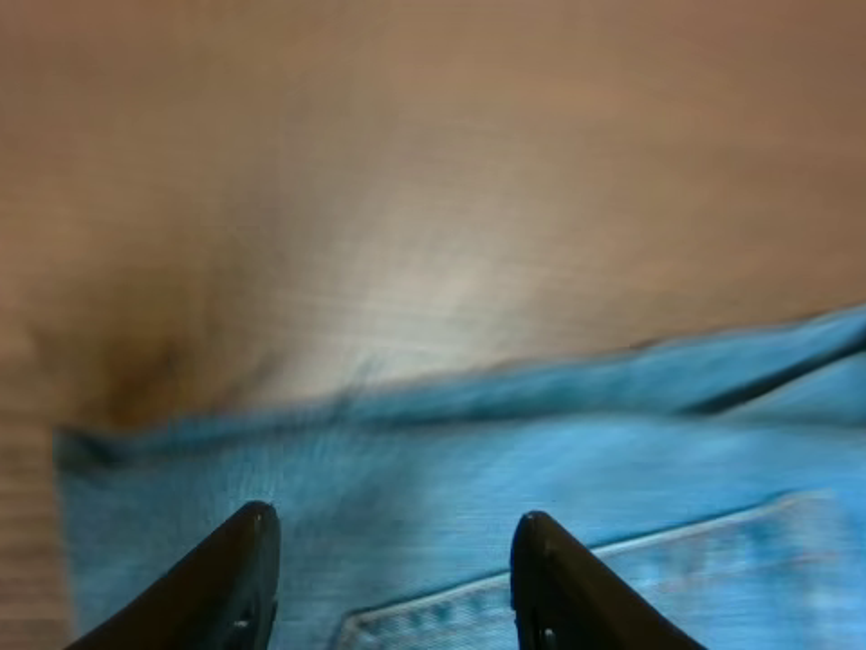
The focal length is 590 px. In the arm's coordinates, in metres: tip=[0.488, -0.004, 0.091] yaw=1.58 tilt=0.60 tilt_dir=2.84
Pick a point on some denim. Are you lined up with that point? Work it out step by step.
Denim: pixel (545, 450)
Where the gripper would land if lowered vertically: (335, 462)
Error right in the picture ≈ 0.074 m
Error up in the picture ≈ 0.002 m
Picture right, in the arm's axes = (cos(yaw), sin(yaw)) = (cos(1.58), sin(1.58)) = (-0.009, 1.000)
Picture up, in the arm's axes = (-sin(yaw), cos(yaw)) = (-1.000, -0.009)
Move = error right · picture right + error up · picture up = 0.074 · (-0.009, 1.000) + 0.002 · (-1.000, -0.009) = (-0.003, 0.074) m
Target = tip + move = (0.488, -0.004) + (-0.003, 0.074) = (0.485, 0.070) m
Length of the move = √((-0.003)² + 0.074²) = 0.074 m
Lined up (within 0.02 m)? 0.074 ≥ 0.02, so no
